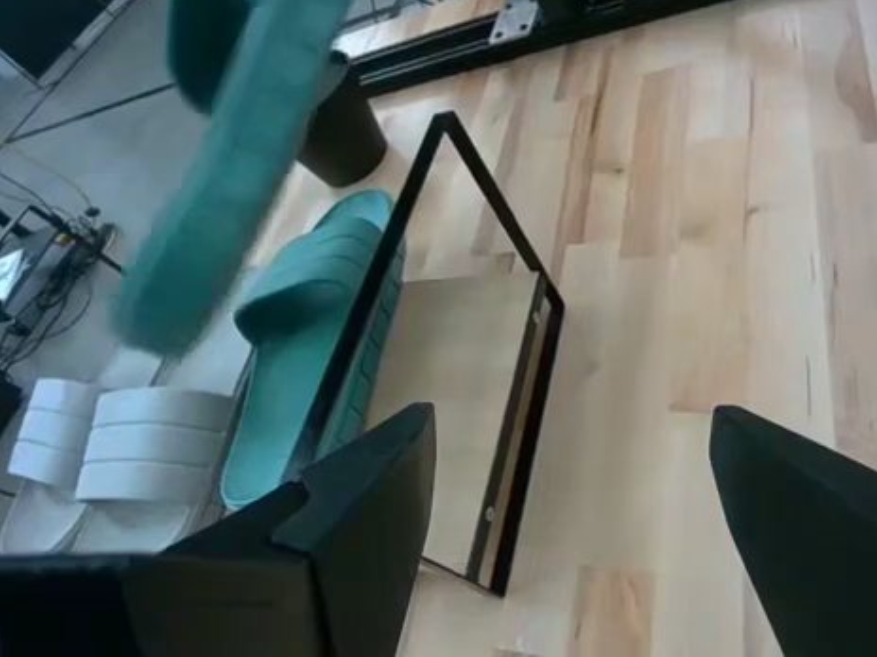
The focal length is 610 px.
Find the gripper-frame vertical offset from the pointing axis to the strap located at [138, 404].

down: 4.9 inches

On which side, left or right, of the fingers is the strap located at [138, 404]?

left

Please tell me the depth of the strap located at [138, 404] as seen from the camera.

15.2 inches

